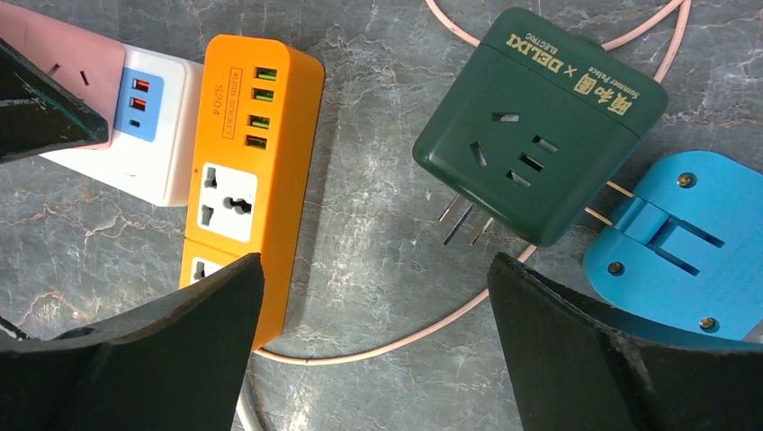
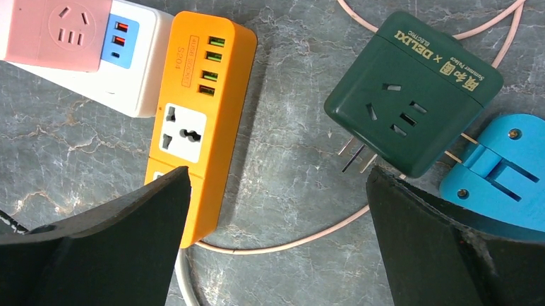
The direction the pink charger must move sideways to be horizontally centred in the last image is right.
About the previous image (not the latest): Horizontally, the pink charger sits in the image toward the left.
